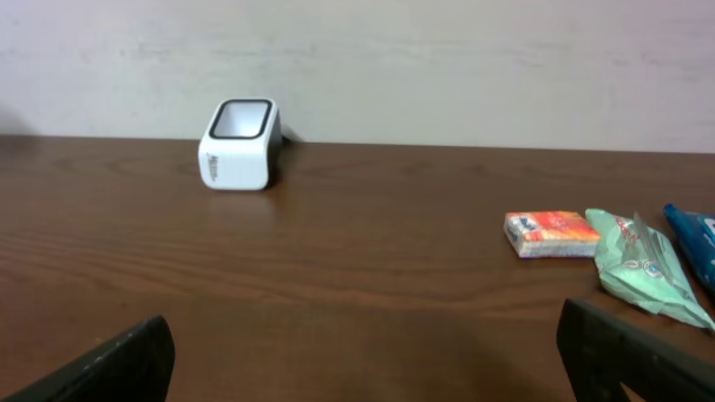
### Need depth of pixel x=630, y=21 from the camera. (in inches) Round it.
19 inches.

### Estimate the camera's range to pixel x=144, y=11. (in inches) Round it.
22 inches.

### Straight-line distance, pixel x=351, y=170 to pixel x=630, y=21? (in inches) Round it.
16 inches.

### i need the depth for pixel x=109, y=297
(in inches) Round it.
13 inches.

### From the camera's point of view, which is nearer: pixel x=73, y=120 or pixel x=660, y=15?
Pixel x=660, y=15.

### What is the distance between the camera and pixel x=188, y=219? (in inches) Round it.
17 inches.

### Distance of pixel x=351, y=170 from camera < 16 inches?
No.

